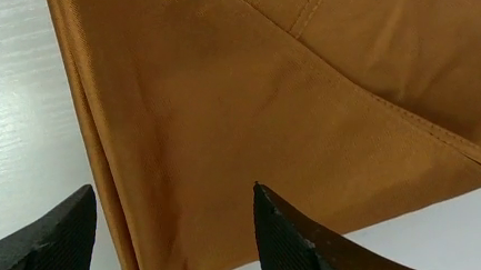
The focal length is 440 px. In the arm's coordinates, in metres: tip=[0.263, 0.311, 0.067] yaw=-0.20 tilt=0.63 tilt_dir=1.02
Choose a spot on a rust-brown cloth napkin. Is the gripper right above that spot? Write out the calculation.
Rust-brown cloth napkin: pixel (311, 31)
Where the gripper would land: (148, 153)
Gap right in the image ≈ 0.080 m
Gap up in the image ≈ 0.050 m
Image right, in the arm's axes = (cos(yaw), sin(yaw)) = (cos(-0.20), sin(-0.20)) = (0.980, -0.199)
Image up, in the arm's axes = (-sin(yaw), cos(yaw)) = (0.199, 0.980)
Move = gap right * image right + gap up * image up = 0.080 * (0.980, -0.199) + 0.050 * (0.199, 0.980) = (0.088, 0.033) m
New position = tip + move = (0.263, 0.311) + (0.088, 0.033) = (0.351, 0.344) m
Length of the move = sqrt(0.088^2 + 0.033^2) = 0.094 m
Lined up (within 0.02 m)? 0.094 >= 0.02, so no
